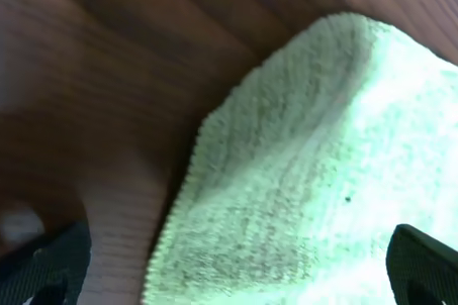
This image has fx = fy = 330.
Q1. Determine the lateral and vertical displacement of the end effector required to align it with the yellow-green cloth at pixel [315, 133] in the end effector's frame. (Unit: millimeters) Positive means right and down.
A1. 35, -8

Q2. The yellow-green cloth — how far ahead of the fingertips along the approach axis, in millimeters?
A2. 51

